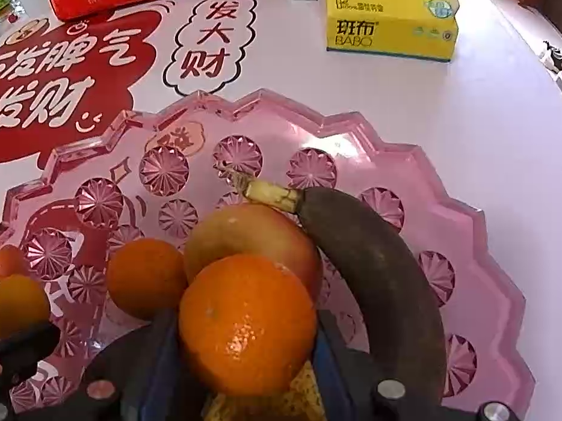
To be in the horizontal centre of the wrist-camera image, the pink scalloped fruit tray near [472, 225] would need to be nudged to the left.
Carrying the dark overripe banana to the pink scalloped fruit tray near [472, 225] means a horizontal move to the right in the frame.
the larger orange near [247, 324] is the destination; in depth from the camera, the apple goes closer
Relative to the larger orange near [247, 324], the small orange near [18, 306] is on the left in the image.
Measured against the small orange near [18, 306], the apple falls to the right in the image.
